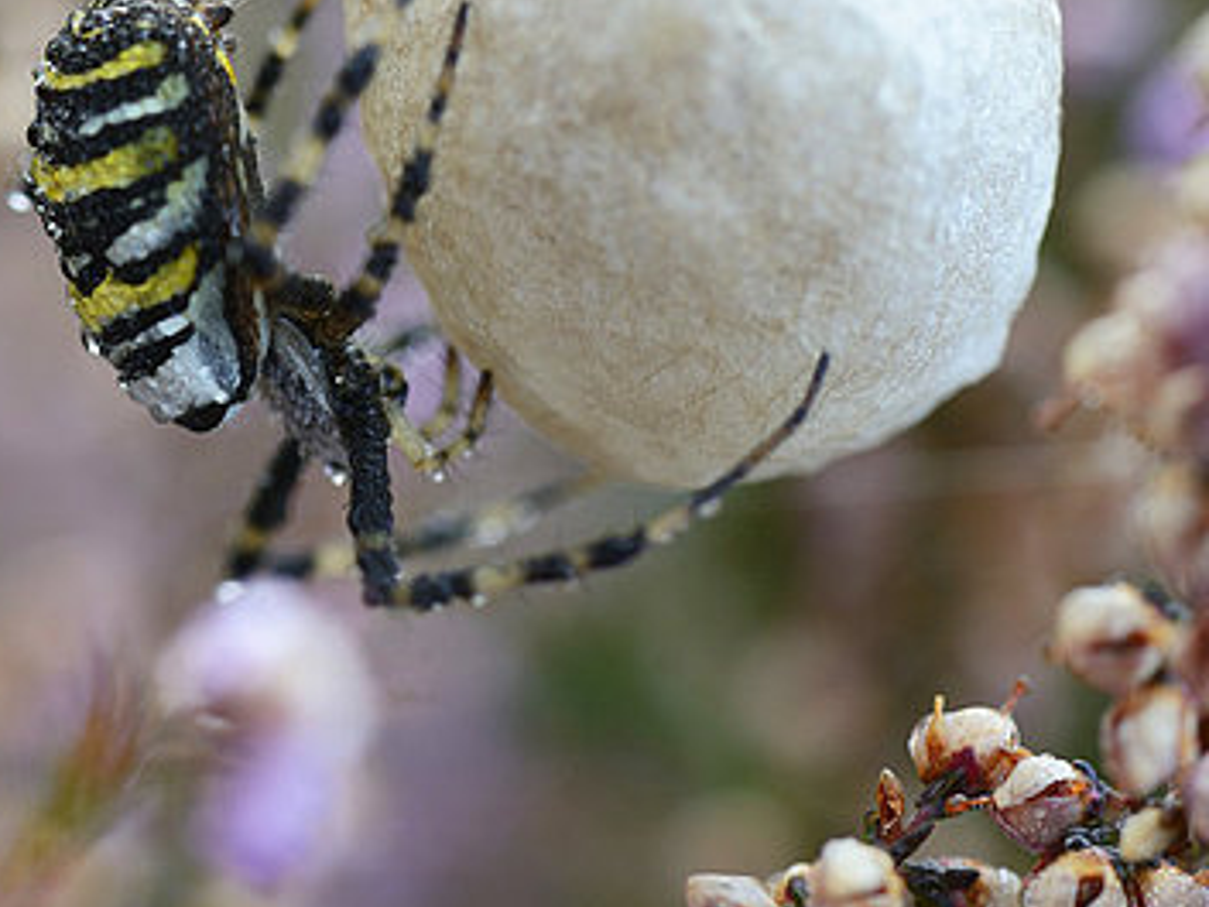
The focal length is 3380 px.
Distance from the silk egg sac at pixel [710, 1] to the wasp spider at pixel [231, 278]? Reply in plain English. It's about 1.9 cm.
